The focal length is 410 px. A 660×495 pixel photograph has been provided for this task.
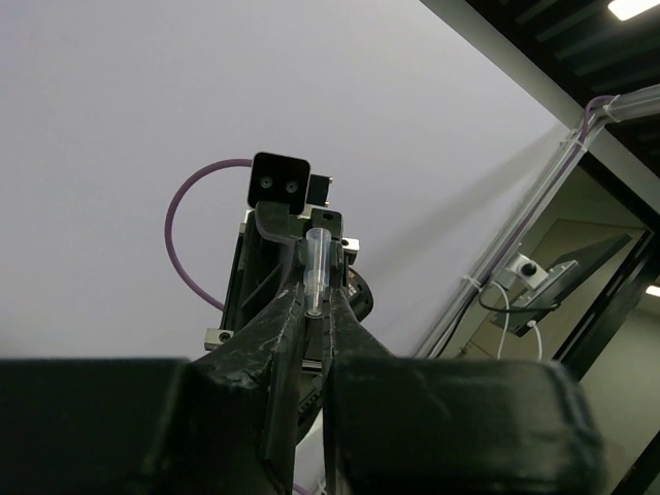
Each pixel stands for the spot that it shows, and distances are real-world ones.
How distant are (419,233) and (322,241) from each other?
57.2 centimetres

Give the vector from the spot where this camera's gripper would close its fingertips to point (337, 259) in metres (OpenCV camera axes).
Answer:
(0.009, -0.014, 0.006)

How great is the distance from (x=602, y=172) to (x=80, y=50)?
4.218 meters

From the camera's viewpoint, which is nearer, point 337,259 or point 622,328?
point 337,259

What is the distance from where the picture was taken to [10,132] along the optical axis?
1.985ft

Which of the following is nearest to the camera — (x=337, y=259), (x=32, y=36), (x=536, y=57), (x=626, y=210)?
(x=337, y=259)

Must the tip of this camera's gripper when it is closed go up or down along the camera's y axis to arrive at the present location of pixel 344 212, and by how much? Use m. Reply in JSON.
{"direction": "up", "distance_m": 0.081}

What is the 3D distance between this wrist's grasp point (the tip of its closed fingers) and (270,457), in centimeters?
8.3

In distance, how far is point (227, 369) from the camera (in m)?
0.074

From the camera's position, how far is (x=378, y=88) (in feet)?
2.169

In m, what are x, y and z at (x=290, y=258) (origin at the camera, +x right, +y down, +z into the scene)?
(-0.019, 0.003, 0.191)

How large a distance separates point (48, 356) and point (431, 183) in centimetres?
69.8

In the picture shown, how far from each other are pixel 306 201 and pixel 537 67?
323.3 cm

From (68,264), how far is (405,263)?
1.820 ft

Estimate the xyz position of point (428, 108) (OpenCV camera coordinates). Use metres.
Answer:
(0.164, -0.238, 0.675)

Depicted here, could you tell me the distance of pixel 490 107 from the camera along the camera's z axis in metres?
0.687

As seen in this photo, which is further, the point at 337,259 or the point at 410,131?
the point at 410,131

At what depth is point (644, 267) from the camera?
151.22 inches

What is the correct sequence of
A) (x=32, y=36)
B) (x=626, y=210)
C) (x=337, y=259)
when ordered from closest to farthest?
(x=337, y=259) < (x=32, y=36) < (x=626, y=210)

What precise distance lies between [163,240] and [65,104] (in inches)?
9.82

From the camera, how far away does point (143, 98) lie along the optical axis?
62.3 cm

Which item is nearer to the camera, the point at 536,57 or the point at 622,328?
the point at 536,57

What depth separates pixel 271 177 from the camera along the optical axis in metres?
0.292

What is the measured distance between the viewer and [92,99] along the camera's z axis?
615 millimetres

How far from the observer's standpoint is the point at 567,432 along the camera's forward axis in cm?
3.1

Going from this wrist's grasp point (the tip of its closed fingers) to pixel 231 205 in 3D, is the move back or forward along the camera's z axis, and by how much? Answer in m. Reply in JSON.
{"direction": "forward", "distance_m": 0.515}

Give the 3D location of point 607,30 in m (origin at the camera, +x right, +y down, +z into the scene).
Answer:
(1.657, -1.317, 2.390)
